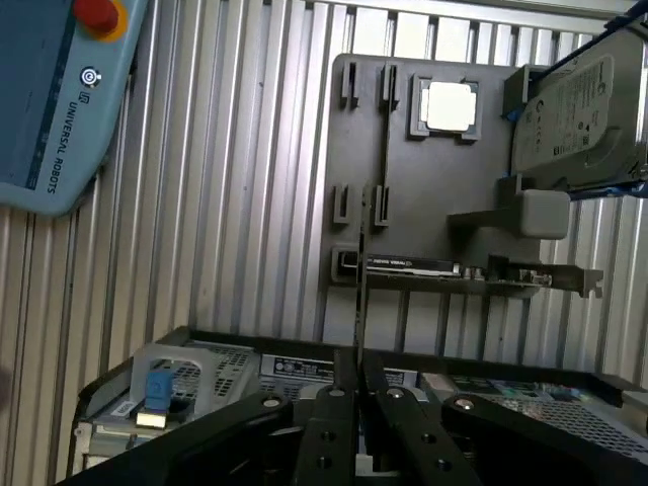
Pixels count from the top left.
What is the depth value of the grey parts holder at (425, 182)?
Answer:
368 mm
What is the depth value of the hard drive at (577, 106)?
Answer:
278 mm
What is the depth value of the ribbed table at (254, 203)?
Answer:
372 mm
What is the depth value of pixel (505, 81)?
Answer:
364 mm
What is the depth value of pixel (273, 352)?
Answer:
362 mm
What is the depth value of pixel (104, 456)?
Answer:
209 mm
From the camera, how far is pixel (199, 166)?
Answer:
370 mm
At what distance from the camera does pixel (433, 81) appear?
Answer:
365 mm
